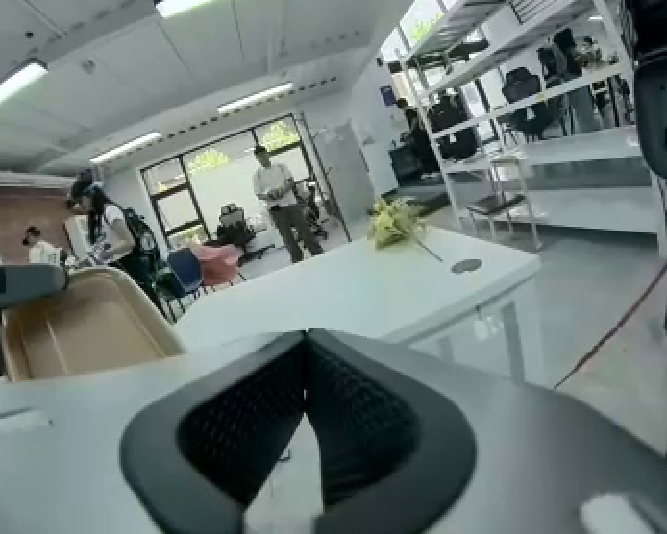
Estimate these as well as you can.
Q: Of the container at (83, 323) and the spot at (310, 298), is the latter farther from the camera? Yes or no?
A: Yes.
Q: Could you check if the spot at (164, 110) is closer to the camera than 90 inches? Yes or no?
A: No.
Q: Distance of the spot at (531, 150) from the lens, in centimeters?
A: 181.7 centimeters from the camera.
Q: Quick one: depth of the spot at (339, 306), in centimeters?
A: Estimated at 60.2 centimeters.
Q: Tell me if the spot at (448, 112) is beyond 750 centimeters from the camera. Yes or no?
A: No.
